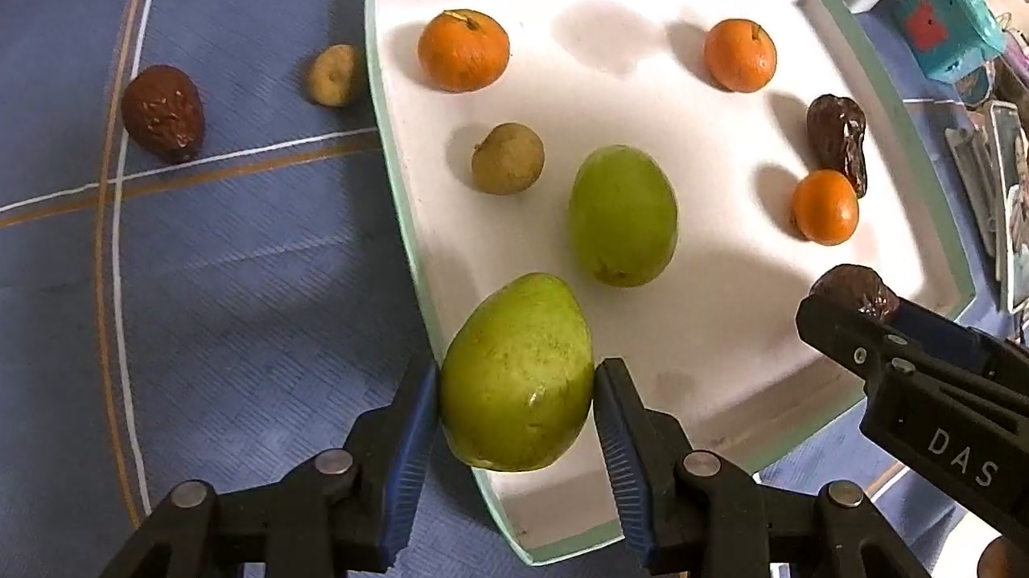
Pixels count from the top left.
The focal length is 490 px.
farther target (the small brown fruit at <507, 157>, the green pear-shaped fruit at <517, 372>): the small brown fruit
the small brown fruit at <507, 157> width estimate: 2.6 centimeters
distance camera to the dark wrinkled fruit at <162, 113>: 15.1 centimeters
